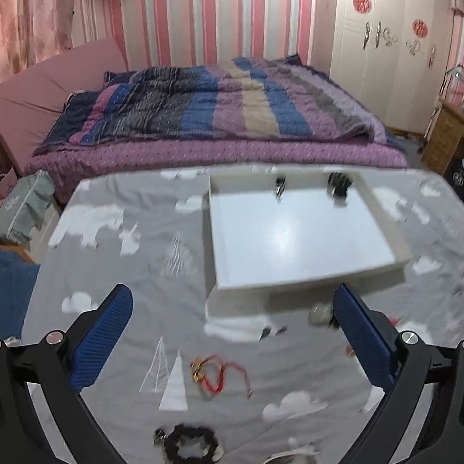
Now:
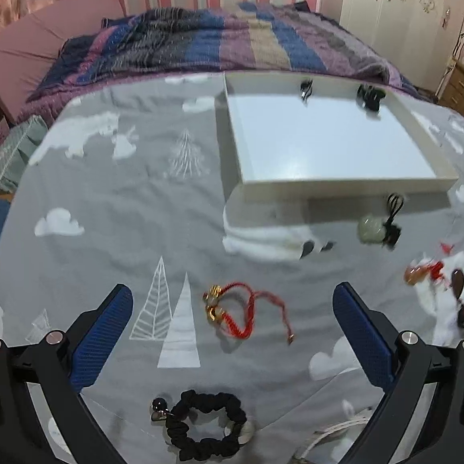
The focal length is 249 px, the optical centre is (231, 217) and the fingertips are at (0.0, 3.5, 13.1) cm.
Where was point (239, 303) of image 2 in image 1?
[214, 370]
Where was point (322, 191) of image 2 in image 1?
[283, 288]
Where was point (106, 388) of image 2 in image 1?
[121, 421]
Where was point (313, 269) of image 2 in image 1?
[269, 347]
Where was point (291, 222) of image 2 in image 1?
[255, 312]
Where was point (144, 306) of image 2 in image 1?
[150, 369]
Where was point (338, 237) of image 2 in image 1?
[292, 322]
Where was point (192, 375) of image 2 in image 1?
[182, 415]
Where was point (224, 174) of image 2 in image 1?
[207, 275]
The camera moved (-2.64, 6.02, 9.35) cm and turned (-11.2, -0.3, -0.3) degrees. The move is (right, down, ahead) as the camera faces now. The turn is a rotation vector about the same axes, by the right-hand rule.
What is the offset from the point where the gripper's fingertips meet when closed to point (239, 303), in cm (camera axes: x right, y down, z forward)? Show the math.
Same point in image 1: (214, 370)
Lens distortion: too large to triangulate
Depth ≈ 19.9 cm
Right of the camera ≈ 0.7 cm
Down from the camera ≈ 7.2 cm
From the fingertips = (right, down, depth) - fingertips = (0.7, 7.2, 19.9) - (0.0, 3.5, 13.1) = (0.7, 3.7, 6.8) cm
Would the fingertips close on that exact spot? no
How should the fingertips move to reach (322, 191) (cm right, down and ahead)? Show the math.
Same point in image 1: (283, 288)
Lens distortion: too large to triangulate
Depth ≈ 24.5 cm
Right of the camera ≈ 9.5 cm
Down from the camera ≈ -2.7 cm
From the fingertips = (right, down, depth) - fingertips = (9.5, -2.7, 24.5) - (0.0, 3.5, 13.1) = (9.5, -6.2, 11.4) cm
Would the fingertips close on that exact spot? no
